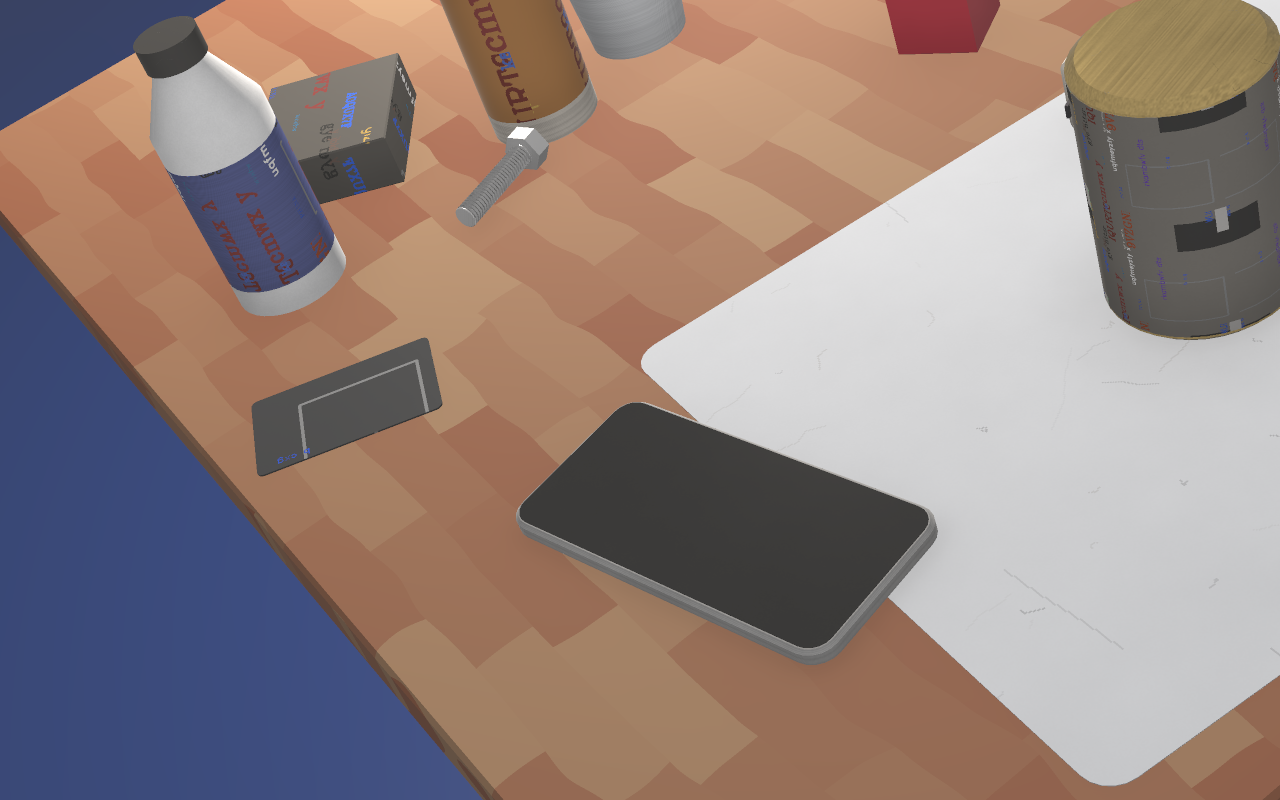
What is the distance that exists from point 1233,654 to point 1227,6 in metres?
0.232

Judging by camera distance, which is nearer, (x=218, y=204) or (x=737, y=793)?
(x=737, y=793)

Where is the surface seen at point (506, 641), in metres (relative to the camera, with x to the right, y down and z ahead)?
(-0.049, 0.089, 0.708)

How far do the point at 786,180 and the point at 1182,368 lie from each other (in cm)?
23.2

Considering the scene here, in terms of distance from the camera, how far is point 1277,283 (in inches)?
27.70

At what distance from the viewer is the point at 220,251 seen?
90.0 centimetres

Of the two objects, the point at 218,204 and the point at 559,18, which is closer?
the point at 218,204

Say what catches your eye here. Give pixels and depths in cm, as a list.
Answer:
- phone (730, 530): 70.4 cm
- card (344, 406): 84.6 cm

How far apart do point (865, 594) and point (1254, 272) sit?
18.7cm

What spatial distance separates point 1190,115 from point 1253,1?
256mm

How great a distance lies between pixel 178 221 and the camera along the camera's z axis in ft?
3.329

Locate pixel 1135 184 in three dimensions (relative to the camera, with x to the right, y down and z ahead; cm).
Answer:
(17.5, -7.6, 67.4)

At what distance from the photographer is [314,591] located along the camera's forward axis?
0.778 metres

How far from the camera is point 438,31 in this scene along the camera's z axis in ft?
3.569

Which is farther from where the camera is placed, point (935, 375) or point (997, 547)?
point (935, 375)

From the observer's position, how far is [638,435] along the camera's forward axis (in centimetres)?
76.0

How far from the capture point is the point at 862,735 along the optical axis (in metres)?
0.627

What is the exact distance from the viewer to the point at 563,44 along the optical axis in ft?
3.088
